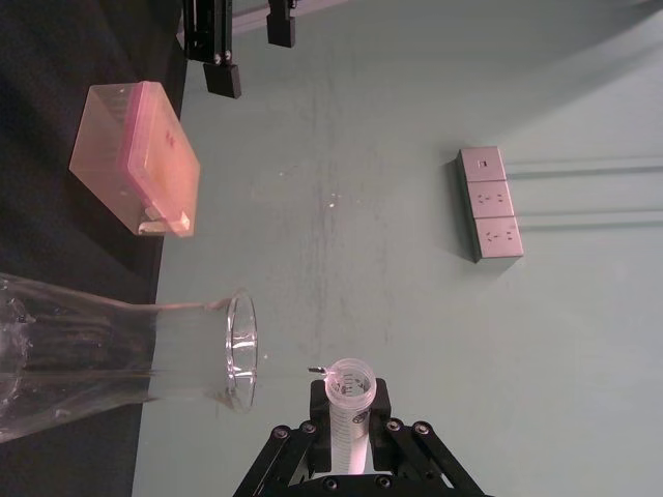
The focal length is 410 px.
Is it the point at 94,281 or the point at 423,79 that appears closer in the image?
the point at 94,281

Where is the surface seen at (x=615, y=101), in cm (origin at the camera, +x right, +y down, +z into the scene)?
(69.0, -35.6, 97.5)

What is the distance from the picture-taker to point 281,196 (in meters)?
0.875

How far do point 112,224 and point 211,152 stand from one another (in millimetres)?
606

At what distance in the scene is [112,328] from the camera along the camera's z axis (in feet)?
0.455

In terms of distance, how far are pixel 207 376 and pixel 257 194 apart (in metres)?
0.772

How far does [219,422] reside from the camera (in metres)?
0.712

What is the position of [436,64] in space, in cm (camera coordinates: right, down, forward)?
(26.8, -46.4, 101.8)

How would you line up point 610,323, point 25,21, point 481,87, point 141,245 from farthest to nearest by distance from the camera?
point 481,87, point 610,323, point 141,245, point 25,21

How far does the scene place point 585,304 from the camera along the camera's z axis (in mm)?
791

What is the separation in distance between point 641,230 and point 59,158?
1017 mm

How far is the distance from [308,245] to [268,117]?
338mm

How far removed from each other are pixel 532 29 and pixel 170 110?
1.089 meters

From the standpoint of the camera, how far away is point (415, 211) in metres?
0.868

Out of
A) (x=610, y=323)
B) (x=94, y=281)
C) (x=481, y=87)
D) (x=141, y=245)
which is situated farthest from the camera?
(x=481, y=87)

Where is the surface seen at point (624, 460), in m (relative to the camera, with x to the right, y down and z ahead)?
(0.498, 0.357, 0.684)

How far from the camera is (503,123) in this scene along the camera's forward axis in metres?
0.953

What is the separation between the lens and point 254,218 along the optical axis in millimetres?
855

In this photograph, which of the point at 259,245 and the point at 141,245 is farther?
the point at 259,245

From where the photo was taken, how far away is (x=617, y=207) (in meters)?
0.870

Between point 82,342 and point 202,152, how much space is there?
842 mm

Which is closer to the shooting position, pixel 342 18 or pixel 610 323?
pixel 610 323

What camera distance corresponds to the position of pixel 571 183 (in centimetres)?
89.2
